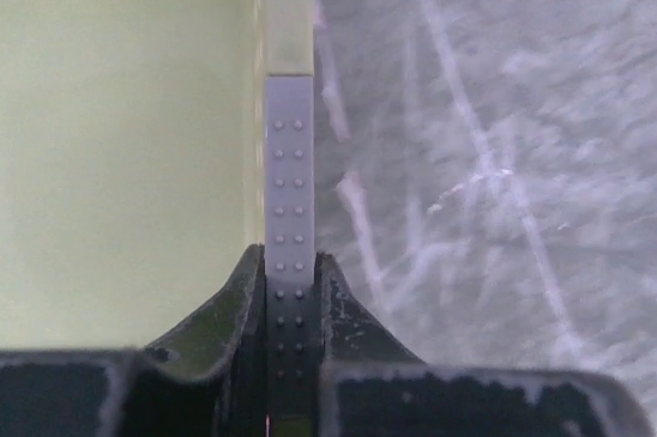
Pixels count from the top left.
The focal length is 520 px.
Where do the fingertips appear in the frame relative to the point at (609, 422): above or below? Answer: above
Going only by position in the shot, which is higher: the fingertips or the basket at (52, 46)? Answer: the basket at (52, 46)
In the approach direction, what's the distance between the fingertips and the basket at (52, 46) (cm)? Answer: 8
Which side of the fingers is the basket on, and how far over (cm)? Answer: left 9
